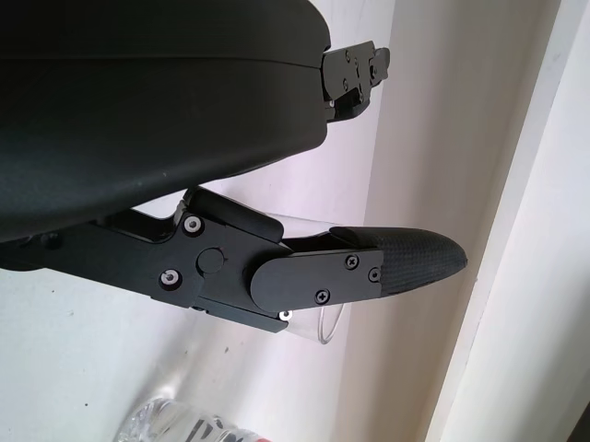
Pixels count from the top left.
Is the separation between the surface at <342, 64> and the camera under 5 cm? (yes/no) No.
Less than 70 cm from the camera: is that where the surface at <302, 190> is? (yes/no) Yes.
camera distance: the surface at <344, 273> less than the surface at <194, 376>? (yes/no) Yes.
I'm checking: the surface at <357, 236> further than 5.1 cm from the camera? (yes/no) Yes.
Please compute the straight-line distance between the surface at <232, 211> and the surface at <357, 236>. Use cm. ~3.5 cm.
